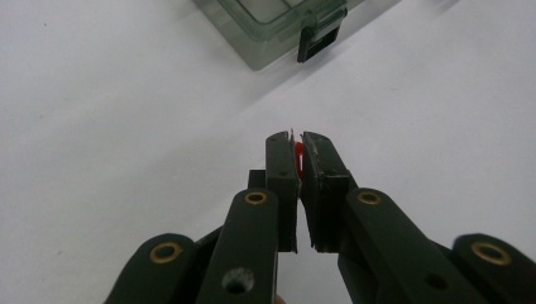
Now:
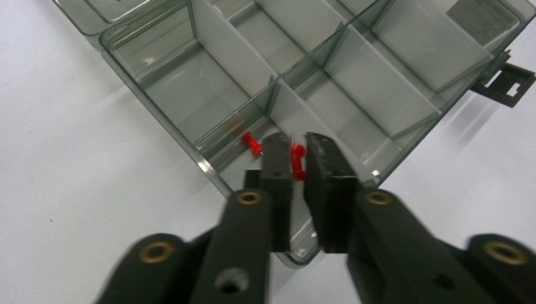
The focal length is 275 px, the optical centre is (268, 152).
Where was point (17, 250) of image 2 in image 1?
[13, 44]
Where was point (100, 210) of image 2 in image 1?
[91, 24]
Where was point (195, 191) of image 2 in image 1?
[179, 18]
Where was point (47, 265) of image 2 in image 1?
[40, 60]
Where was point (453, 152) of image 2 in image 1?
[428, 18]
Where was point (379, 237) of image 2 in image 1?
on the gripper
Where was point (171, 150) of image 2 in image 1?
out of view
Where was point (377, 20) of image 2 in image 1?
out of view
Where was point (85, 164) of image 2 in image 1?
out of view
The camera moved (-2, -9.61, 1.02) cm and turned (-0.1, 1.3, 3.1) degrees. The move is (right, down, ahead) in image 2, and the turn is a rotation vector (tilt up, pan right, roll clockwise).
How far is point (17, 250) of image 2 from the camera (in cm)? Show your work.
In image 1: (13, 44)
Lens distortion: small
Corrected for the turn = (13, 44) rotated by (0.1, -1.3, -3.1) degrees = (-5, 56)
Shift in y = 56 − 250 = -194 px
Pixels from centre = 56 − 152 = -96 px
Depth = (focal length × move down − pixels from centre × move ahead) / shift = (275 × (-9.61) − (-96) × 1.02) / (-194) = (-2642.75 − (-97.92)) / (-194) = -2544.83 / (-194) = 13.1 cm
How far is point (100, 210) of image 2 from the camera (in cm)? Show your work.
In image 1: (91, 24)
Lens distortion: small
Corrected for the turn = (91, 24) rotated by (0.1, -1.3, -3.1) degrees = (75, 32)
Shift in y = 32 − 210 = -178 px
Pixels from centre = 32 − 152 = -120 px
Depth = (focal length × move down − pixels from centre × move ahead) / shift = (275 × (-9.61) − (-120) × 1.02) / (-178) = (-2642.75 − (-122.4)) / (-178) = -2520.35 / (-178) = 14.2 cm
